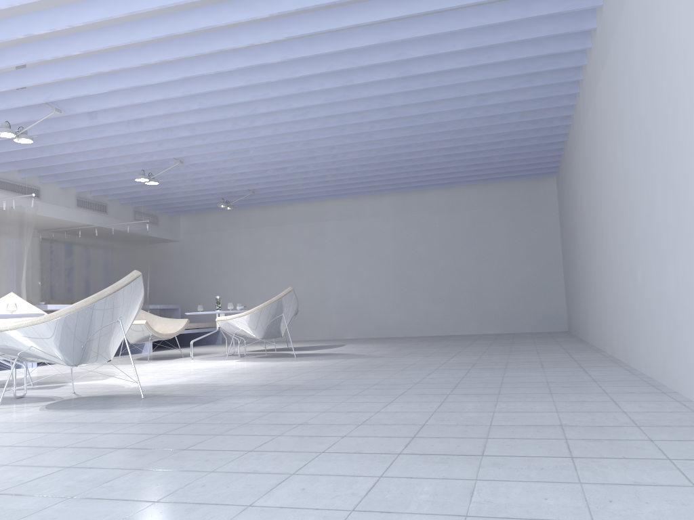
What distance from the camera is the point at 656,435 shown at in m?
1.95

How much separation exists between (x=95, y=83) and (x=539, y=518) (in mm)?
5181

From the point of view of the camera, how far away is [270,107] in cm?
590

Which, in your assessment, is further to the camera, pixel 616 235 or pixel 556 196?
pixel 556 196

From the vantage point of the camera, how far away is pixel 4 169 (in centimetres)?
766

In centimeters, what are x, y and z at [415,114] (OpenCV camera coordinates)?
(71, -150, 621)

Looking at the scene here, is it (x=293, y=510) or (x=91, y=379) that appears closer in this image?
(x=293, y=510)

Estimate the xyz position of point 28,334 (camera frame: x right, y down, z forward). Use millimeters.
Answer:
(-1728, 402, 3257)

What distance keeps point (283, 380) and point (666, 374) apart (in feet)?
7.66

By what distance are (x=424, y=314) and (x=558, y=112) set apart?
15.4ft

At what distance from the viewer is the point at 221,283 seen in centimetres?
1145

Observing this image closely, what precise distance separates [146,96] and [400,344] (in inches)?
172

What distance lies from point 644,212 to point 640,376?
0.95 m

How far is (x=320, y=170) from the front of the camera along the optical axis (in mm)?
8700

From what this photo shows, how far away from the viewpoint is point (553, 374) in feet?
12.3

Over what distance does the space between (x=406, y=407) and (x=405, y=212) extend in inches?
314

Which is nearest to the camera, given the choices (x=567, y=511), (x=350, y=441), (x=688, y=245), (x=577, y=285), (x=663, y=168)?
(x=567, y=511)

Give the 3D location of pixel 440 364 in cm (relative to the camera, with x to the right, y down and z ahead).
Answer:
(75, 84, 480)

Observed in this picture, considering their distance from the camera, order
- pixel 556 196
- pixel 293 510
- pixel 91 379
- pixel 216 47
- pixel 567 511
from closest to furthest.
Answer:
pixel 567 511 → pixel 293 510 → pixel 216 47 → pixel 91 379 → pixel 556 196

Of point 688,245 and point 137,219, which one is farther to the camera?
point 137,219

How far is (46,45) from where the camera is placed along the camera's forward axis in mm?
4520

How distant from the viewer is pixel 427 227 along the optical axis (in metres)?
10.4

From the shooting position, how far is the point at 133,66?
472 cm
